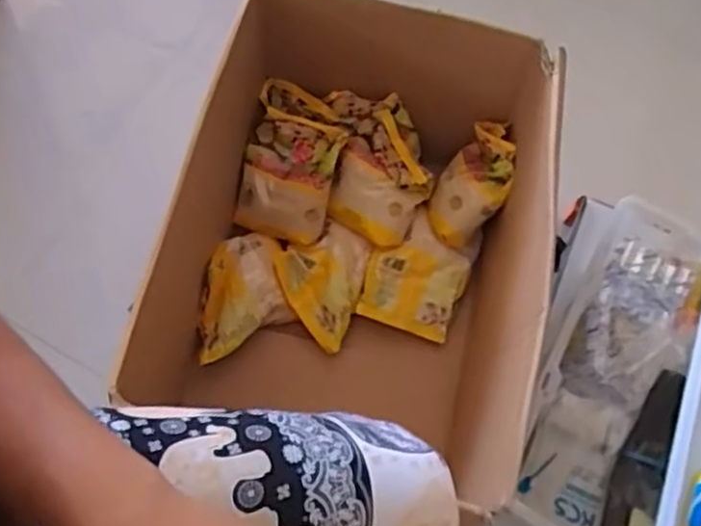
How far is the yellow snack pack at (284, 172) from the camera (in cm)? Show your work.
Opposite edges: (308, 92), (272, 237)
True size ≈ 23.5 cm
Size in pixels = √((308 - 272)² + (237 - 92)²) = 149 px
Focal length ≈ 710 px
Distance = focal length · true size / size in pixels = 710 · 23.5 / 149 = 112.0 cm
